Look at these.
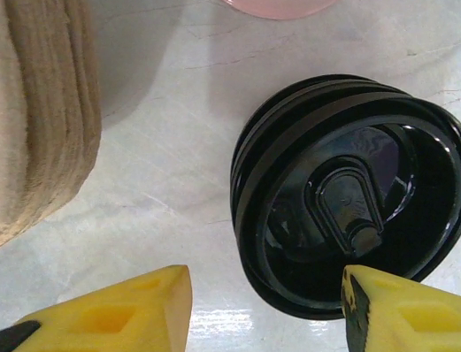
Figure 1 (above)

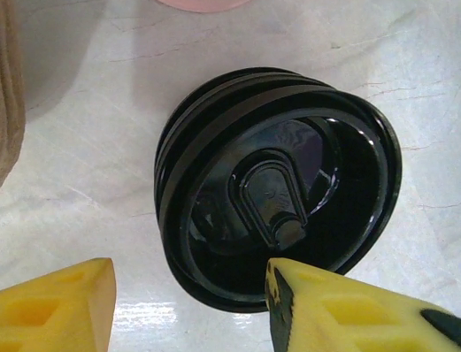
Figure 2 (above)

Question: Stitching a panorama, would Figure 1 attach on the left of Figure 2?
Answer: yes

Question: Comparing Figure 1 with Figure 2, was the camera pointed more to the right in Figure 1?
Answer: no

